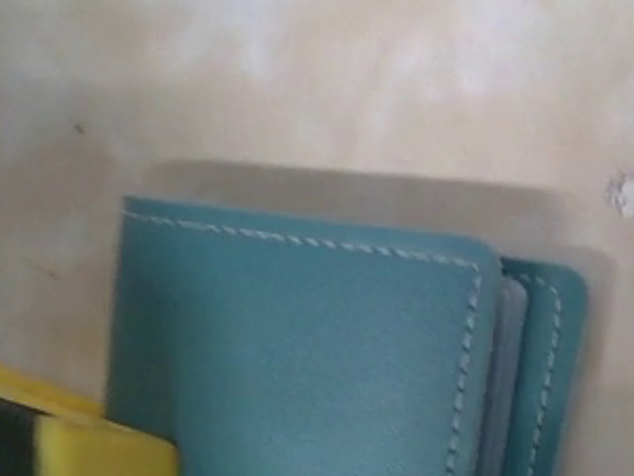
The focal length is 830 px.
- Distance of the surface at (17, 428) from the lens? A rough figure will do.
- 4in.
- Distance of the surface at (348, 125) from the lens? A rough figure will do.
- 6in.
- Distance of the surface at (403, 226) from the lens? A rough figure will do.
- 5in.
- Distance of the surface at (74, 171) from the lens? A rough figure will do.
- 7in.
